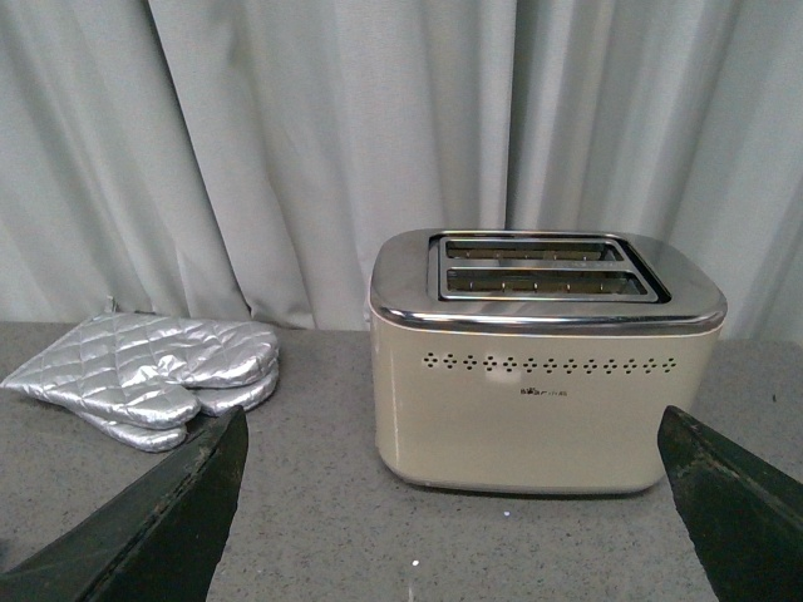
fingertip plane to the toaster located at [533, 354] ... 19.6 centimetres
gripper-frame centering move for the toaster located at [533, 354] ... 7.9 centimetres right / 12.3 centimetres down
